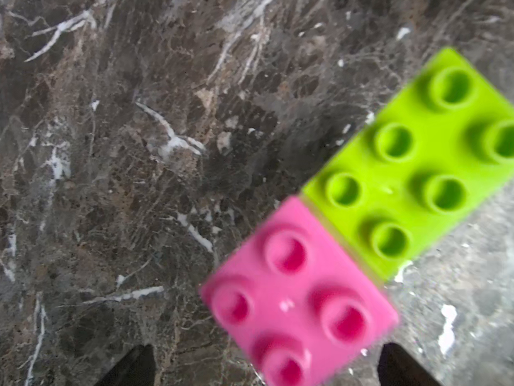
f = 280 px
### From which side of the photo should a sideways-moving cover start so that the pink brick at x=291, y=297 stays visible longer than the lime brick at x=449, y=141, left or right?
right

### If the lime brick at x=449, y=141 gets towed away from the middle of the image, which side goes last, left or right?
left

